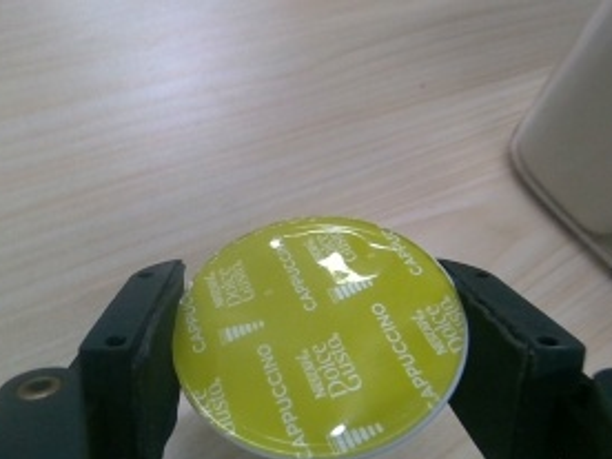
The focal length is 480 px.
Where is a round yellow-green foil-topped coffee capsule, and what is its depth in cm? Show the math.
Pixel: (322, 331)
Edge pixels: (174, 340), (466, 340)
Apparent size = 466 − 174 = 292 px
Real size ≈ 4.8 cm
Distance = focal length × real size ÷ apparent size = 480 × 4.8 ÷ 292 = 7.9 cm
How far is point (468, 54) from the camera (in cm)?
26.6
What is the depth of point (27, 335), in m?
0.15
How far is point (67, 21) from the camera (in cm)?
24.2
